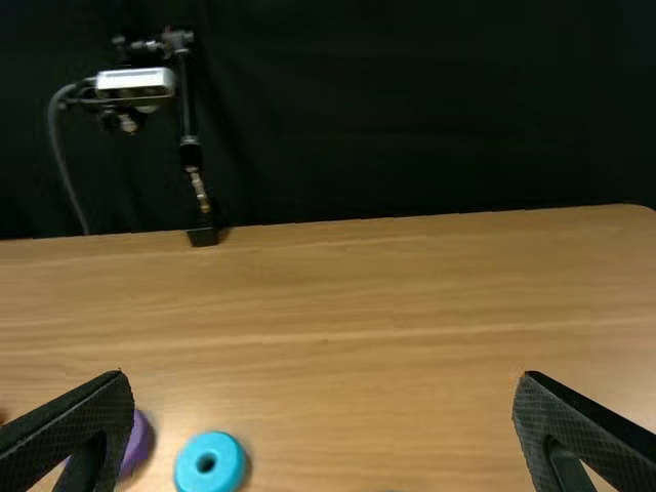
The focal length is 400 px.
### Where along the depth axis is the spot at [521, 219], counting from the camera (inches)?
24.0 in.

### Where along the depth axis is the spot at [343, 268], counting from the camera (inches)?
22.2 in.

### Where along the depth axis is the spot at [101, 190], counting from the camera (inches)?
30.9 in.

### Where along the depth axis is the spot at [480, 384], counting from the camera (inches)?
16.1 in.

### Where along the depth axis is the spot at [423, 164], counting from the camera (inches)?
27.2 in.

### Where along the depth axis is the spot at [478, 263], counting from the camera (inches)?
21.4 in.

